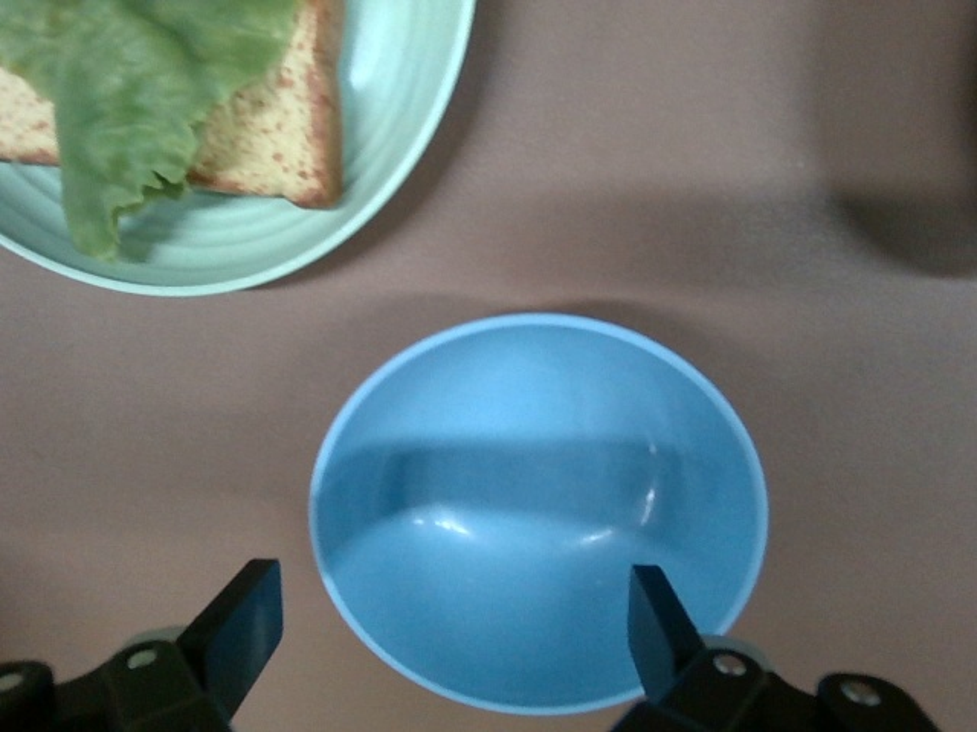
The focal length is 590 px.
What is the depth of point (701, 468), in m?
0.19
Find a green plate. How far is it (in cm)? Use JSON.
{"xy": [202, 243], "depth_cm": 20.2}
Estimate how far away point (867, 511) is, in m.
0.23
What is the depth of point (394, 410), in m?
0.20
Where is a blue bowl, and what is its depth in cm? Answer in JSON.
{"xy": [527, 456], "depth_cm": 22.3}
